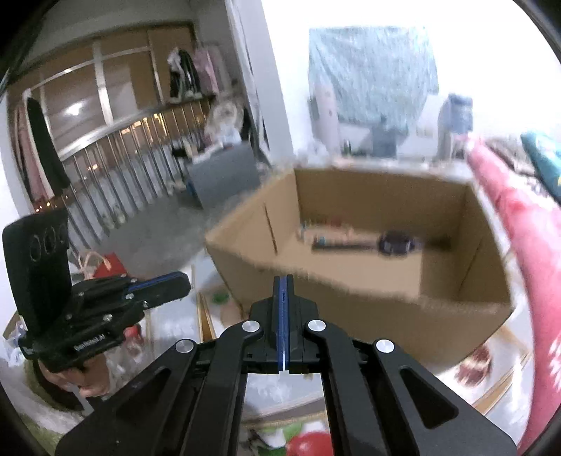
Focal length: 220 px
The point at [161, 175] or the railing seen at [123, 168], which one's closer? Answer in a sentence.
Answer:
Looking at the railing seen at [123, 168] and the point at [161, 175], the camera sits closer to the railing seen at [123, 168].
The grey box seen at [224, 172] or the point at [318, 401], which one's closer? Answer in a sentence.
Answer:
Looking at the point at [318, 401] and the grey box seen at [224, 172], the camera sits closer to the point at [318, 401].
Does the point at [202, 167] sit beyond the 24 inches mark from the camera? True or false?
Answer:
true
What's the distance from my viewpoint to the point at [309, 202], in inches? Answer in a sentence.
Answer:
The point at [309, 202] lies at roughly 14.6 inches from the camera.
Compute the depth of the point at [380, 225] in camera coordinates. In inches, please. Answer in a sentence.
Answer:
The distance from the camera to the point at [380, 225] is 12.6 inches.
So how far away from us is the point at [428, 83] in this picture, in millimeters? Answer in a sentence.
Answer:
From the lens, the point at [428, 83] is about 1235 millimeters away.
